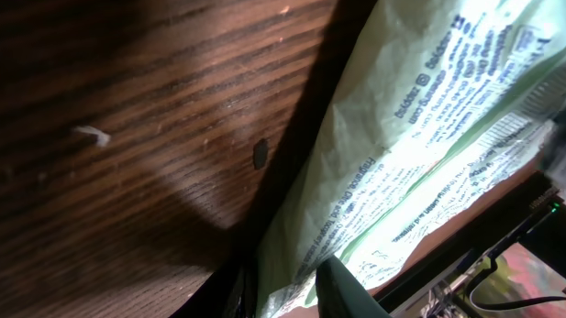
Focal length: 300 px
[request] What's the depth to the spot at pixel <343, 65>?
[reply] 6.8 cm.
[request] What's the depth to the spot at pixel <254, 11>?
[reply] 4.8 cm.
[request] What's the depth to the spot at pixel <317, 205>?
[reply] 7.4 cm.
